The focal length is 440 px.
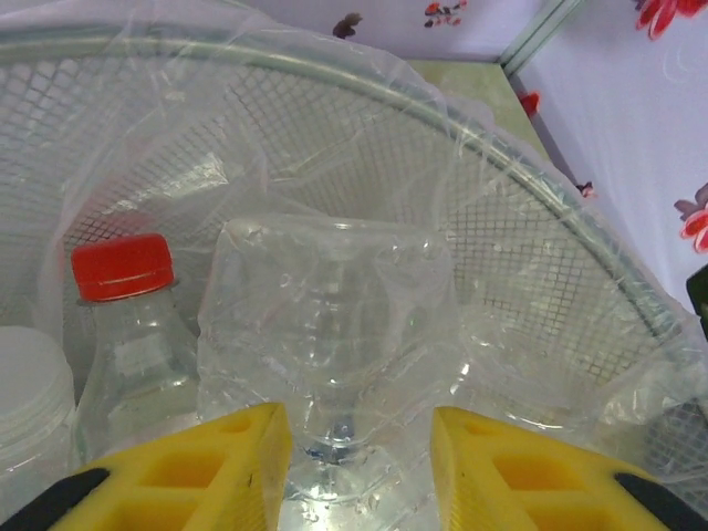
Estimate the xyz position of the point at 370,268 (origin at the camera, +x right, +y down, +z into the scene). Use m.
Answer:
(0.007, 0.001, 0.178)

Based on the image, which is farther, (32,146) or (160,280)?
(160,280)

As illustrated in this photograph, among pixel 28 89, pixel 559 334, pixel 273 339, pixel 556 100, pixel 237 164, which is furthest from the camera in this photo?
pixel 556 100

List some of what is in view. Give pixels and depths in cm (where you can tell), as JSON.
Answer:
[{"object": "red-capped bottle", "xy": [123, 333], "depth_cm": 15.3}, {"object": "crushed clear plastic bottle", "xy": [332, 321]}]

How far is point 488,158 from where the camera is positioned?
0.135 meters

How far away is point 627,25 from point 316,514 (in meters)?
0.682

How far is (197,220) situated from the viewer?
0.507 feet

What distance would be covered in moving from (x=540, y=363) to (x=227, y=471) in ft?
0.436

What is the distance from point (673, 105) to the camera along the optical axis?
54.2 cm

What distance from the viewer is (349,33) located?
0.541m

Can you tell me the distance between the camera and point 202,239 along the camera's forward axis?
0.164 metres

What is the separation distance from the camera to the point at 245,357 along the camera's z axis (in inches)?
7.30

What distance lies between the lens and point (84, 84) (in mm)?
96

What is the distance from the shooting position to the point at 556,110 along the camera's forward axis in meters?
0.672

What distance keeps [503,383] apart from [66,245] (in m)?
0.162

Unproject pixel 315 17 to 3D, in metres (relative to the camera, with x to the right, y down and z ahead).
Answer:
(-0.044, -0.288, 0.500)

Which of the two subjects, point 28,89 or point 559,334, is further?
point 559,334

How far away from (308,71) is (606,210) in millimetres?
651
